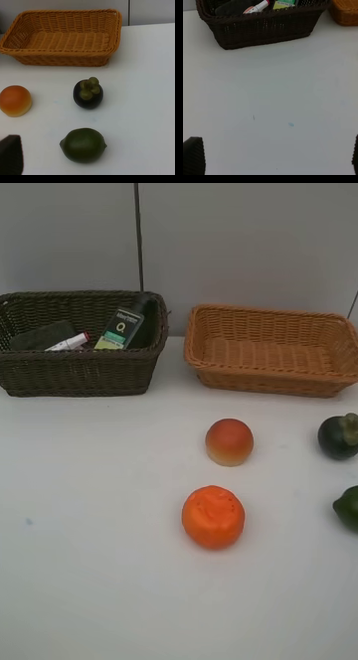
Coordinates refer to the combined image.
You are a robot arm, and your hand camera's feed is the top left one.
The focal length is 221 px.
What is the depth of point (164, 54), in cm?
57.4
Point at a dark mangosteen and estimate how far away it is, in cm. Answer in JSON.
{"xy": [88, 93], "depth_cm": 43.5}
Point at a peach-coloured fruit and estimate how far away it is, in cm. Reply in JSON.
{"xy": [15, 100], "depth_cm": 44.7}
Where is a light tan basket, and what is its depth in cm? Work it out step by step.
Position in the image: (60, 58)
Opposite edges: (1, 39), (120, 37)
Size in pixels = sqrt((120 - 1)**2 + (39 - 37)**2) = 119 px
True size ~ 29.6 cm
Distance = focal length * true size / size in pixels = 221 * 29.6 / 119 = 55.0 cm
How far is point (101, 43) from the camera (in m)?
0.624
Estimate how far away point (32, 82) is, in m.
0.540
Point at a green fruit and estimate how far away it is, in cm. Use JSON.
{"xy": [83, 144], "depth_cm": 36.2}
